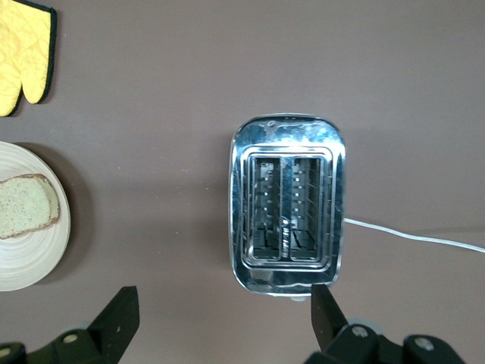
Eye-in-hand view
<question>teleop here, will the toaster fit between the pads at 200 mm open?</question>
<answer>yes</answer>
<question>What's the depth to the toaster? No need to be exact. Tell me briefly.</question>
<answer>The camera is 396 mm from the toaster.</answer>
<question>Work out how long the toaster is. No need to be exact. Tell me briefly.</question>
<answer>248 mm.</answer>
